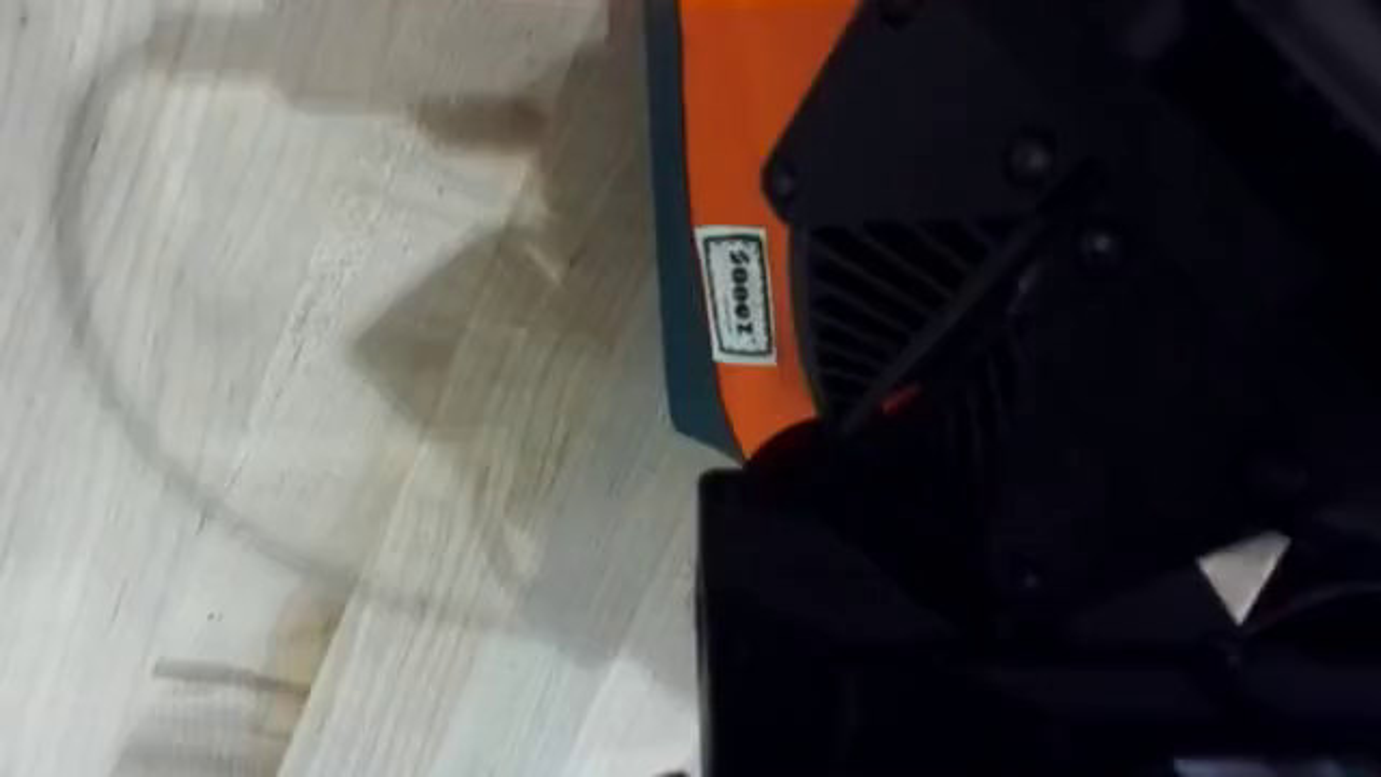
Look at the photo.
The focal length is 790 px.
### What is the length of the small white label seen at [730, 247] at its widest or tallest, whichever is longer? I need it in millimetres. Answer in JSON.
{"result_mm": 31}

